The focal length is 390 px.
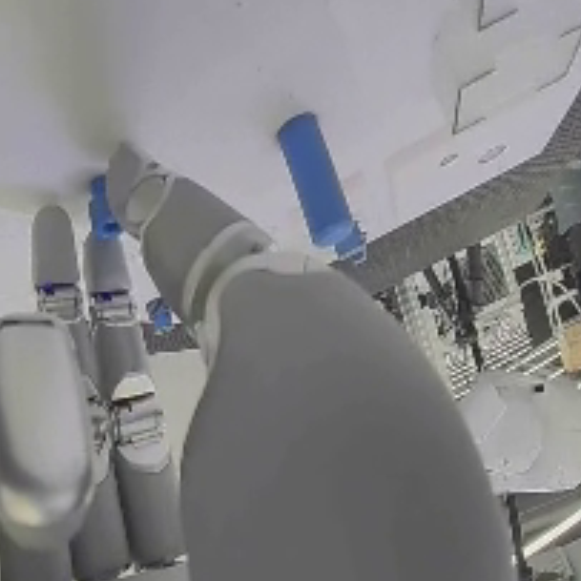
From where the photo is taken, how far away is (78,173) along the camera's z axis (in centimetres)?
12.6

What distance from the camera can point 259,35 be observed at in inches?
4.38

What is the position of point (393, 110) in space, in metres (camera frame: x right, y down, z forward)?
(0.051, -0.069, 0.180)

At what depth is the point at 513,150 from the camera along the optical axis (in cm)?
29.9

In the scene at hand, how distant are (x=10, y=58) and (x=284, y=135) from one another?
9.7 cm

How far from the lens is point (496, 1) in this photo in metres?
0.120

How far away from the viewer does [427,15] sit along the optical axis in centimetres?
13.1

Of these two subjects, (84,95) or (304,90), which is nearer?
(84,95)

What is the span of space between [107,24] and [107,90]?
2.0 cm

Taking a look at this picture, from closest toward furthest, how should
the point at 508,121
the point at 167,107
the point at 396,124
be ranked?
the point at 167,107 < the point at 396,124 < the point at 508,121

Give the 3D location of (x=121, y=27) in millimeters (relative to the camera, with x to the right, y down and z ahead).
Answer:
(-41, -57, 86)

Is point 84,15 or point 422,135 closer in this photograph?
point 84,15

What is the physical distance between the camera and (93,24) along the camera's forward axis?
0.080 meters

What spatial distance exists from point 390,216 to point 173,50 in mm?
250

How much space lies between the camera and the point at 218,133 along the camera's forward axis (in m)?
0.145

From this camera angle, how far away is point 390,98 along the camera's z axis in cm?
17.2

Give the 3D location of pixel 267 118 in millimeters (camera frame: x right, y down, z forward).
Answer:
(-8, -55, 150)

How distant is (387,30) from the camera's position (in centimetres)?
13.2

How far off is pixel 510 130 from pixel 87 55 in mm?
272

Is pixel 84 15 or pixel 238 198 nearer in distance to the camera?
pixel 84 15

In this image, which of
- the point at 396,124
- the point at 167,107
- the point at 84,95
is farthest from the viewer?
the point at 396,124

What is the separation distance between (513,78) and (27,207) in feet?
0.711
